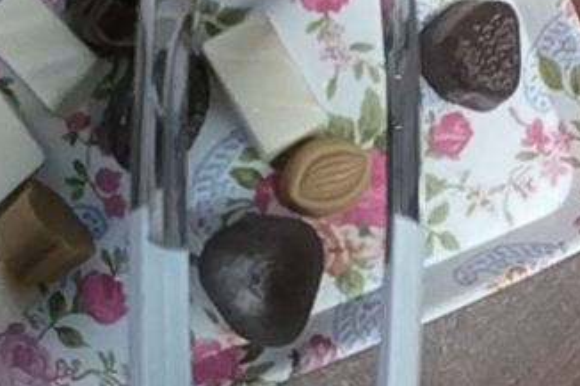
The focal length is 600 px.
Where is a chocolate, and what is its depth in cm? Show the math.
Position in the image: (262, 274)
Edge pixels: (240, 337), (274, 215)
Size in the image = sqrt((274 - 240)^2 + (337 - 215)^2) = 127 px
Real size: about 3.1 cm
Distance = focal length * real size / size in the image = 600 * 3.1 / 127 = 14.6 cm
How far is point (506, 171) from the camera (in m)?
0.165
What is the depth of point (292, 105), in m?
0.146
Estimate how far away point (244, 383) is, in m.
0.158
